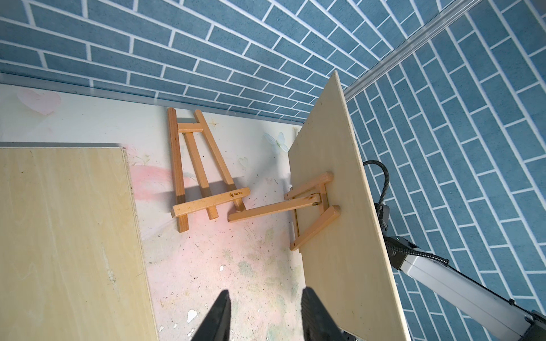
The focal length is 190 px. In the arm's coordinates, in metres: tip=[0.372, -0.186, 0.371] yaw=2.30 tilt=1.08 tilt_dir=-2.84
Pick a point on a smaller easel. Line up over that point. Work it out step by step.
Smaller easel: at (184, 207)
Going straight down, the gripper lands at: (147, 286)
Offset right in the picture ~ 0.029 m
Offset up in the picture ~ 0.134 m
Picture right, in the arm's axes = (cos(yaw), sin(yaw)) = (cos(2.30), sin(2.30)) = (-0.666, 0.746)
Picture up, in the arm's axes = (-sin(yaw), cos(yaw)) = (-0.746, -0.666)
Move = offset right * picture right + offset up * picture up = 0.029 * (-0.666, 0.746) + 0.134 * (-0.746, -0.666) = (-0.119, -0.068) m
Goal = tip + move = (0.372, -0.186) + (-0.119, -0.068) = (0.253, -0.254) m
Distance to move = sqrt((-0.119)**2 + (-0.068)**2) = 0.137 m
Lined up before moving (within 0.02 m)? 0.137 >= 0.02, so no
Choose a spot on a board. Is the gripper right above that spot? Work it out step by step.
Board: at (347, 272)
Going straight down, the gripper lands at: (147, 286)
Offset right in the picture ~ 0.268 m
Offset up in the picture ~ 0.018 m
Picture right, in the arm's axes = (cos(yaw), sin(yaw)) = (cos(2.30), sin(2.30)) = (-0.666, 0.746)
Picture up, in the arm's axes = (-sin(yaw), cos(yaw)) = (-0.746, -0.666)
Move = offset right * picture right + offset up * picture up = 0.268 * (-0.666, 0.746) + 0.018 * (-0.746, -0.666) = (-0.192, 0.188) m
Goal = tip + move = (0.372, -0.186) + (-0.192, 0.188) = (0.180, 0.002) m
Distance to move = sqrt((-0.192)**2 + 0.188**2) = 0.269 m
Lined up (within 0.02 m)? 0.269 >= 0.02, so no
